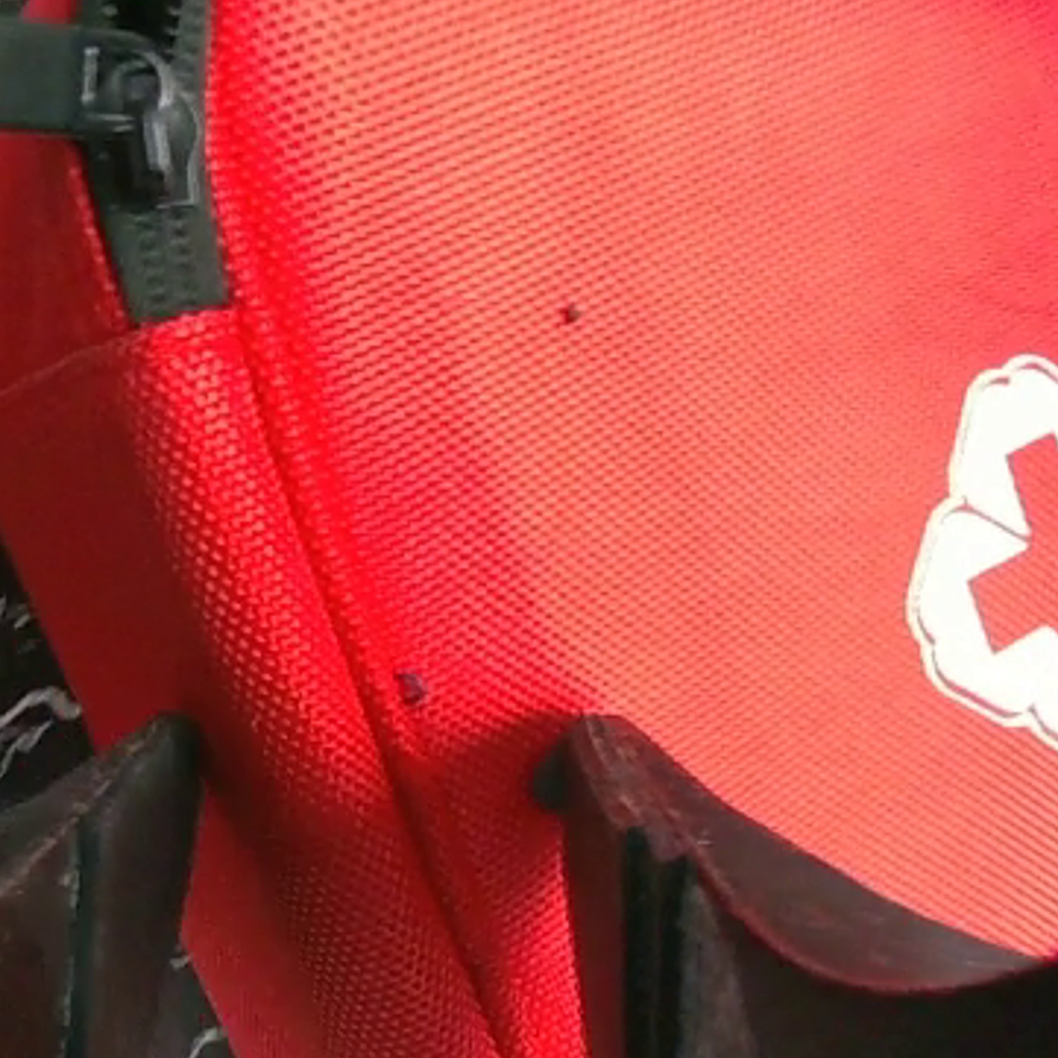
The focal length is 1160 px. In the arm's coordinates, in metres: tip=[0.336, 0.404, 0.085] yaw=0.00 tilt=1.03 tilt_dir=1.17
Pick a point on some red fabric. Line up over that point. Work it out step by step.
Red fabric: at (663, 224)
Going straight down, the gripper lands at: (379, 732)
Gap right in the picture ≈ 0.030 m
Gap up in the picture ≈ 0.066 m
Picture right, in the arm's axes = (cos(yaw), sin(yaw)) = (cos(0.00), sin(0.00)) = (1.000, 0.000)
Picture up, in the arm's axes = (-sin(yaw), cos(yaw)) = (0.000, 1.000)
Move = gap right × picture right + gap up × picture up = 0.030 × (1.000, 0.000) + 0.066 × (0.000, 1.000) = (0.030, 0.066) m
Goal = tip + move = (0.336, 0.404) + (0.030, 0.066) = (0.366, 0.470) m
Length of the move = √(0.030² + 0.066²) = 0.072 m
Already lined up (within 0.02 m)? 0.072 ≥ 0.02, so no
